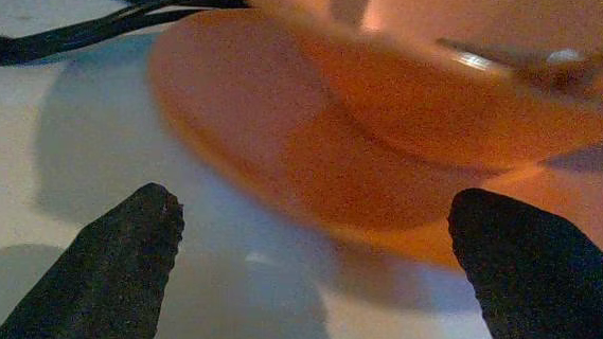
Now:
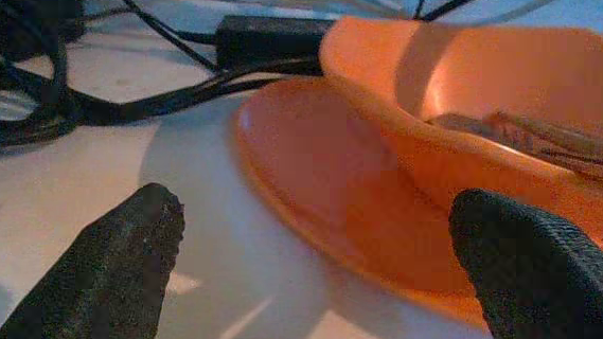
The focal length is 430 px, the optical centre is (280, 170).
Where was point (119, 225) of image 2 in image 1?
on the gripper
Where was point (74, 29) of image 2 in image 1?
out of view
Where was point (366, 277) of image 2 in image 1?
[292, 214]
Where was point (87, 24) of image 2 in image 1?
out of view
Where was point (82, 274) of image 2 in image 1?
on the gripper
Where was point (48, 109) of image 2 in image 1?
out of view
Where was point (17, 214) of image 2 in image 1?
out of view
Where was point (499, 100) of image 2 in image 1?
[443, 24]
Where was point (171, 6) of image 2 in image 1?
out of view
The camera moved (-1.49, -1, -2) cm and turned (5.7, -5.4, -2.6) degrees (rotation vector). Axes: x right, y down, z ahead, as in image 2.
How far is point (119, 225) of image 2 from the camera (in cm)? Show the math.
Same point in image 1: it moves with the camera, so can't triangulate
Depth by eye ≈ 7.8 cm
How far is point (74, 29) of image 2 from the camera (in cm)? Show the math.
Same point in image 1: out of view, so can't triangulate
Depth by eye ≈ 36.4 cm
